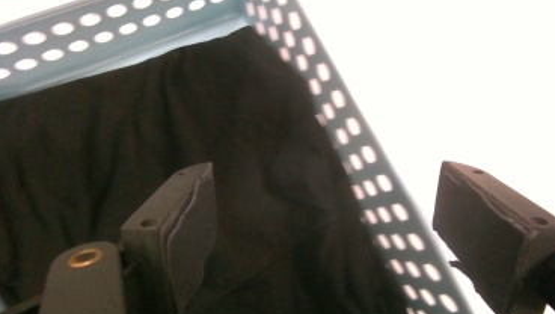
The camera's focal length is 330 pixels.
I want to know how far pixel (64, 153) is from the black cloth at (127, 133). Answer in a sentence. The real-world distance between pixel (64, 153) and the black cloth at (127, 133) is approximately 3.4 centimetres.
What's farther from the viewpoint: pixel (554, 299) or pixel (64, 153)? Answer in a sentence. From the camera's viewpoint, the farther of pixel (554, 299) and pixel (64, 153) is pixel (64, 153).
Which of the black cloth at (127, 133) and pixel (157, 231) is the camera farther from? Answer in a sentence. Comparing pixel (157, 231) and the black cloth at (127, 133), the more distant object is the black cloth at (127, 133).
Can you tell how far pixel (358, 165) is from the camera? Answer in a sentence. Pixel (358, 165) lies at roughly 16.3 centimetres from the camera.
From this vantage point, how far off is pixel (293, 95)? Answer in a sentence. The range from the camera to pixel (293, 95) is 18.3 centimetres.
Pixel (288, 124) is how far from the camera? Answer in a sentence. The range from the camera to pixel (288, 124) is 18.4 centimetres.
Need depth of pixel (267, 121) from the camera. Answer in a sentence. In camera coordinates, pixel (267, 121) has a depth of 18.8 centimetres.
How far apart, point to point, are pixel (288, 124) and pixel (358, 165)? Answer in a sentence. The distance from pixel (288, 124) to pixel (358, 165) is 4.6 centimetres.
